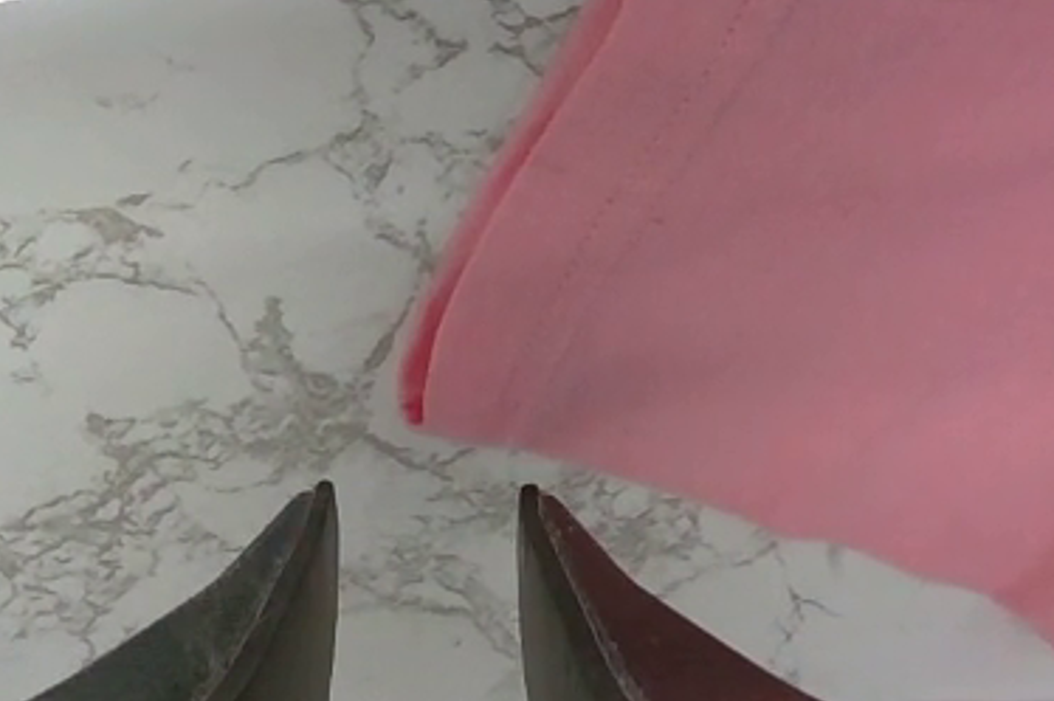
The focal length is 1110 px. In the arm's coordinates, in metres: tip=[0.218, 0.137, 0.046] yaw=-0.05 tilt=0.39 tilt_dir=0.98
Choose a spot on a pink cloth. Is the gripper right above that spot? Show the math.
Pink cloth: at (903, 229)
Spot straight below the gripper: (375, 382)
Error right in the picture ≈ 0.090 m
Error up in the picture ≈ 0.021 m
Picture right, in the arm's axes = (cos(yaw), sin(yaw)) = (cos(-0.05), sin(-0.05)) = (0.999, -0.050)
Picture up, in the arm's axes = (-sin(yaw), cos(yaw)) = (0.050, 0.999)
Move = error right · picture right + error up · picture up = 0.090 · (0.999, -0.050) + 0.021 · (0.050, 0.999) = (0.091, 0.016) m
Target = tip + move = (0.218, 0.137) + (0.091, 0.016) = (0.309, 0.153) m
Length of the move = √(0.091² + 0.016²) = 0.092 m
Lined up (within 0.02 m)? 0.092 ≥ 0.02, so no
